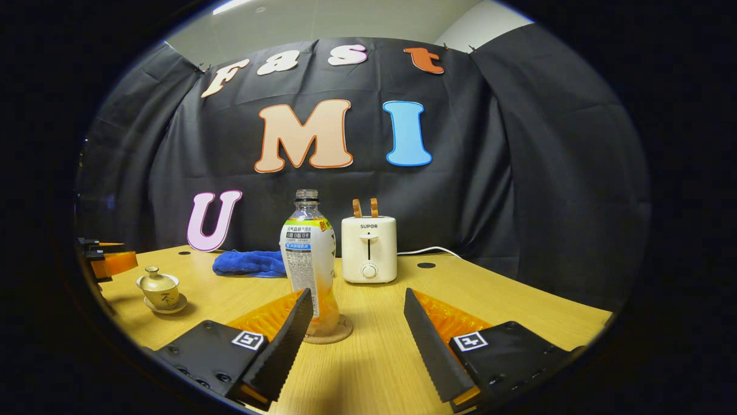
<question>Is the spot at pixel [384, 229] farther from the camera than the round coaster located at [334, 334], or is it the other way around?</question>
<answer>spot at pixel [384, 229]</answer>
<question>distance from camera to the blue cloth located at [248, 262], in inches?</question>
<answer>16.2</answer>
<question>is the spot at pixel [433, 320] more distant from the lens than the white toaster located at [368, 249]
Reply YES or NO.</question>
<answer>NO</answer>
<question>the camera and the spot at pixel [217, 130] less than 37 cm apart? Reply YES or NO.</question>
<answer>NO</answer>
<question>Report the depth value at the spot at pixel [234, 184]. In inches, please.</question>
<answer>27.3</answer>
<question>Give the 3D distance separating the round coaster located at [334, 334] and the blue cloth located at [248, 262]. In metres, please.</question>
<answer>0.335</answer>
